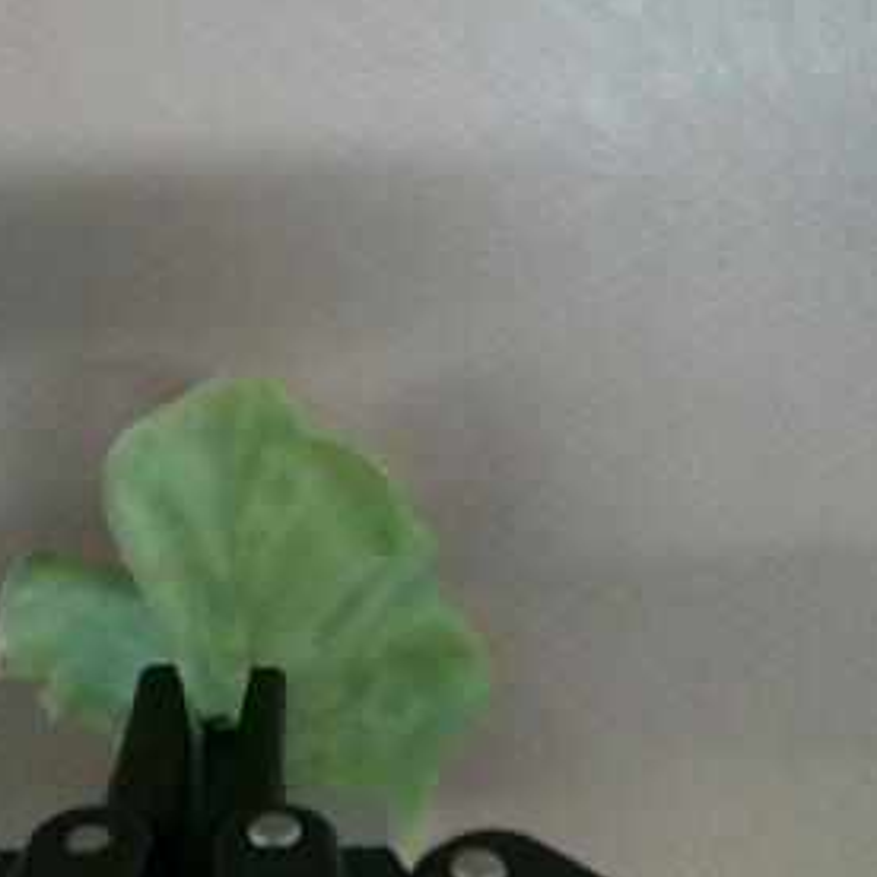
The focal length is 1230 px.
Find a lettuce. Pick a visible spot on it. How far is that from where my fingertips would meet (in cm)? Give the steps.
Where the fingertips would meet: pixel (212, 729), depth: about 16.4 cm
Lettuce: pixel (258, 598), depth: about 16.4 cm
Ahead = object depth - fingertip depth = 16.4 - 16.4 = 0.0 cm
Right of the fingertips: about 0.6 cm
Down from the fingertips: about -1.8 cm
Total distance = sqrt(ahead^2 + right^2 + down^2) = sqrt(0.0^2 + 0.6^2 + (-1.8)^2) = 1.9 cm
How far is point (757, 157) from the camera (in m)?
0.186
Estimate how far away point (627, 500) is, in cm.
19.2
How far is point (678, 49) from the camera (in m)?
0.185
